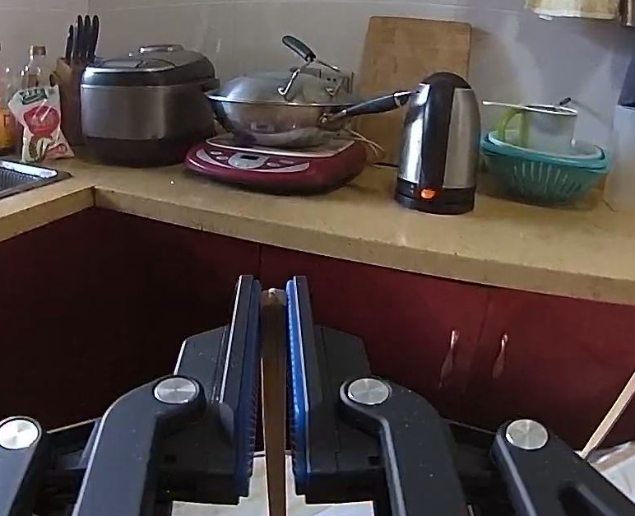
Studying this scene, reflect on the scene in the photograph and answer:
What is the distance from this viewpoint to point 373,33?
3.763 ft

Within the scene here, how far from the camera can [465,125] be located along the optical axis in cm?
81.7

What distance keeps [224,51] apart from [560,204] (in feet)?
3.17

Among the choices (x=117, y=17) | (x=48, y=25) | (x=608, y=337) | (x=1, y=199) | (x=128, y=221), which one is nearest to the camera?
(x=608, y=337)

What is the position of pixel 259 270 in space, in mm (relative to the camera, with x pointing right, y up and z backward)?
(-94, -21, -827)

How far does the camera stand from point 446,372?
2.503 feet

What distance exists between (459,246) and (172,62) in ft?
2.36

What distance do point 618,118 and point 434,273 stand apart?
0.59m

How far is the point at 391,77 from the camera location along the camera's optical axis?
3.769ft

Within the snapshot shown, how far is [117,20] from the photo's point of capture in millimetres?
1394

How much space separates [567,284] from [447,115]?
1.107 ft

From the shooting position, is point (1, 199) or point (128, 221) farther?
point (128, 221)

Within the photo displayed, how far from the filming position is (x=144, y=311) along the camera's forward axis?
3.145 feet

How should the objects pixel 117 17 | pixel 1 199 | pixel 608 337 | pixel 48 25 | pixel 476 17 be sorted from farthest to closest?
pixel 117 17
pixel 48 25
pixel 476 17
pixel 1 199
pixel 608 337

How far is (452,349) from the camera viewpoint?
744mm

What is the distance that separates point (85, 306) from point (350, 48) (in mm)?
875

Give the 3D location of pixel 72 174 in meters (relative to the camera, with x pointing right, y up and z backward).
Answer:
(-0.499, 0.157, -0.940)

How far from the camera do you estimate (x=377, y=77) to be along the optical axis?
116.3 cm

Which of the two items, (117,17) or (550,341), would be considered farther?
(117,17)

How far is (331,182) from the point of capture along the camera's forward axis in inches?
37.04

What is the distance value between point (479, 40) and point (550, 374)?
785mm

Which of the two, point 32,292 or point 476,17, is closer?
point 32,292

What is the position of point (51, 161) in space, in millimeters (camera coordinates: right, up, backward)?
(-595, 199, -1009)
